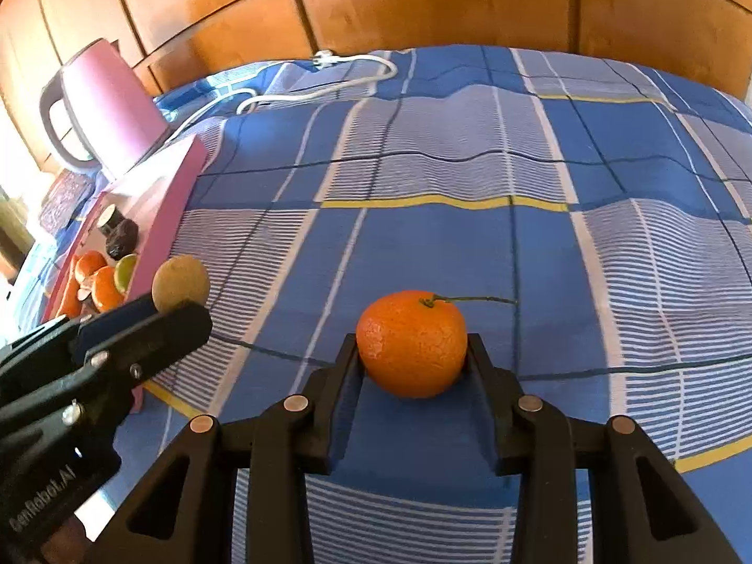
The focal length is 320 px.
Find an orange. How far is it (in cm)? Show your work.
Position in the image: (411, 345)
Edges: (357, 344), (466, 344)
Size in the image = 466 − 357 = 109 px
Physical size ≈ 3.6 cm
Depth = focal length × physical size / size in the image = 320 × 3.6 / 109 = 10.6 cm
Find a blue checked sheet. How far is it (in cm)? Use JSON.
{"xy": [661, 248], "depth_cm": 14.5}
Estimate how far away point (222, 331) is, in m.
0.157
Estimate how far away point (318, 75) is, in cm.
37.2
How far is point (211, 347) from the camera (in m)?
0.151
